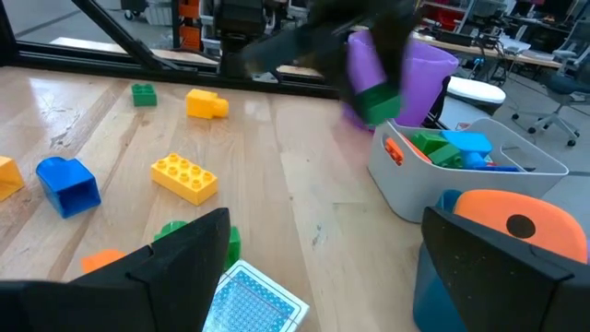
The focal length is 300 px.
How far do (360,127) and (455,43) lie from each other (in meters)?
2.125

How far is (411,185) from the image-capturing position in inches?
12.29

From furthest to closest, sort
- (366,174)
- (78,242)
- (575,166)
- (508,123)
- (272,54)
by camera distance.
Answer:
1. (508,123)
2. (575,166)
3. (366,174)
4. (78,242)
5. (272,54)

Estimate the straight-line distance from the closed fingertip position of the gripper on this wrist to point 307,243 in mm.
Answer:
185

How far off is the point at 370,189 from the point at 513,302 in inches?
12.28

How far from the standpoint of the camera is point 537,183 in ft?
1.061

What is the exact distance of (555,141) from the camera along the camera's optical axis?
3.009 metres

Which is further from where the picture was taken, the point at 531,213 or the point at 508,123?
the point at 508,123

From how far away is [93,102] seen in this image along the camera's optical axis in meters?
0.426

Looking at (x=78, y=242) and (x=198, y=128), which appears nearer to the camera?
(x=78, y=242)

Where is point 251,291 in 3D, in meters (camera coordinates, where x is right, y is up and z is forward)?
(-0.033, -0.091, 0.216)

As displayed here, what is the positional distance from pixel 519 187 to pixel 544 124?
12.383ft

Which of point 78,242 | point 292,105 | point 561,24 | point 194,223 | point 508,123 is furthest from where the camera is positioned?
point 561,24

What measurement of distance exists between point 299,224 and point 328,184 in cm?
8.3

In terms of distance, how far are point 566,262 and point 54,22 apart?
398.0 centimetres

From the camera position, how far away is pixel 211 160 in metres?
0.365

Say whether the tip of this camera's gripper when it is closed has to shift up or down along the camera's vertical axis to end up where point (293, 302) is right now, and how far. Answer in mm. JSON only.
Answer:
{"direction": "down", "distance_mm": 80}

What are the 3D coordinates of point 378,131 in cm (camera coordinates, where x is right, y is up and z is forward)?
(10.4, 4.5, 37.7)

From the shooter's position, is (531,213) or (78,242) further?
(78,242)

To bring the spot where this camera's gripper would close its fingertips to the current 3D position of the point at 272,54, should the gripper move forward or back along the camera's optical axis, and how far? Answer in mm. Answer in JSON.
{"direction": "forward", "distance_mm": 89}

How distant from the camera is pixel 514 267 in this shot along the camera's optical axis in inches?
2.58

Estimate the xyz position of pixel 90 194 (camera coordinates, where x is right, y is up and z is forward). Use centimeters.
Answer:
(-18.7, -2.5, 26.9)

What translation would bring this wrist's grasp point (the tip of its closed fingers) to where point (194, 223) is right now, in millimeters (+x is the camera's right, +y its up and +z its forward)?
(-41, 2, -20)

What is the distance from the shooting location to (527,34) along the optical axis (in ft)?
14.055

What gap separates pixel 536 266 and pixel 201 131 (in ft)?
1.329

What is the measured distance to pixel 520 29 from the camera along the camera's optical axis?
4.281 meters

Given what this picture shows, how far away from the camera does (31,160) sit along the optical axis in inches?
12.17
